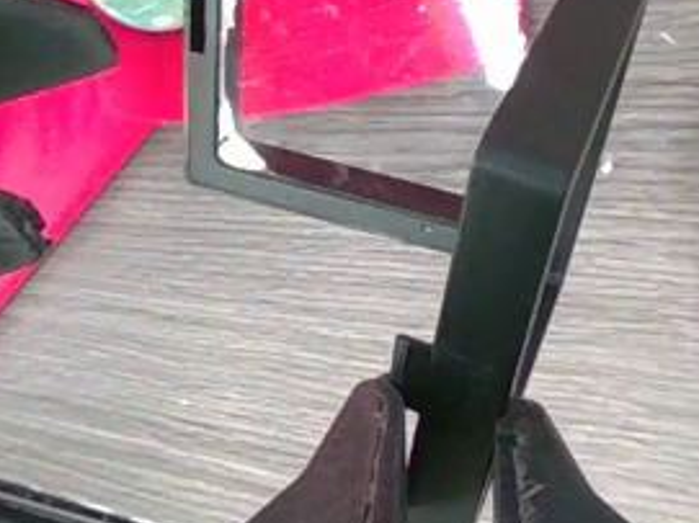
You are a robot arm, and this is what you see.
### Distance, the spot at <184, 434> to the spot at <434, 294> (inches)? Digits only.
4.5

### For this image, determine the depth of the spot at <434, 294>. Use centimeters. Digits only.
30.1

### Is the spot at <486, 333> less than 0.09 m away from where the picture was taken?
no

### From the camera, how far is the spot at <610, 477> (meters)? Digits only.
0.272

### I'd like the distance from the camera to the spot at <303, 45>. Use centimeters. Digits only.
19.2

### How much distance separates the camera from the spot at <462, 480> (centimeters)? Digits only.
13.7

